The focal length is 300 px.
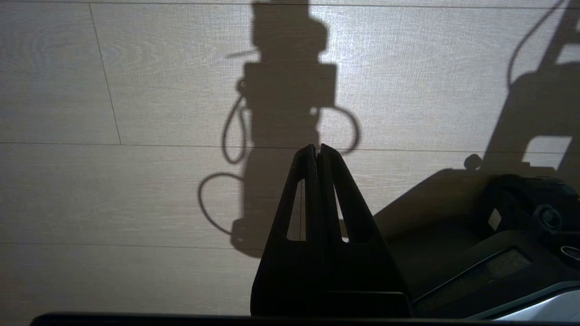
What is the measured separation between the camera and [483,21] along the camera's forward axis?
37.7 centimetres

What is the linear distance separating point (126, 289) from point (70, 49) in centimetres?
45.0

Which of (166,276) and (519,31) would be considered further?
(166,276)

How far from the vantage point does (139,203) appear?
0.503 m

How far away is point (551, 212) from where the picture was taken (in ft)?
0.993

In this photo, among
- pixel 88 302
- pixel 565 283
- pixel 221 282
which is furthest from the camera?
pixel 88 302

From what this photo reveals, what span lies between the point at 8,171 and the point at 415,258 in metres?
0.669

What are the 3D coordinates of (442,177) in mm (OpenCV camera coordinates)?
(242, 17, 466)

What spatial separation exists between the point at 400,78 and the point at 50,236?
2.180 ft

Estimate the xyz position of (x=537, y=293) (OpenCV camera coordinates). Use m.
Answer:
(0.205, 0.105, 0.241)

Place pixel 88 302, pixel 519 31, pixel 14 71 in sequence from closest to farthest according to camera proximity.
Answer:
1. pixel 519 31
2. pixel 14 71
3. pixel 88 302

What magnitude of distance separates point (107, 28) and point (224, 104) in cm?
18.4

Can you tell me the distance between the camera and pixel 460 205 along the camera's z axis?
19.05 inches

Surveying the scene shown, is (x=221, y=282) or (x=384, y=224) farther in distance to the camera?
(x=221, y=282)

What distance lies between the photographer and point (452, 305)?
0.935 feet

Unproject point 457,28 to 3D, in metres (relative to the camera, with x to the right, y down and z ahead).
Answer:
(0.220, -0.182, 0.381)

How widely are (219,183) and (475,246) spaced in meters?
0.362

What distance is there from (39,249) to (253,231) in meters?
0.419

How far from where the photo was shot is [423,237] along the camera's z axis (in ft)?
1.550

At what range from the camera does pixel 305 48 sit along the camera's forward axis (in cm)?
39.7

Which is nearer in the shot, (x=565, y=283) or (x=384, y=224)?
(x=565, y=283)

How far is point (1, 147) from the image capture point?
0.471m

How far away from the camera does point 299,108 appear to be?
430mm
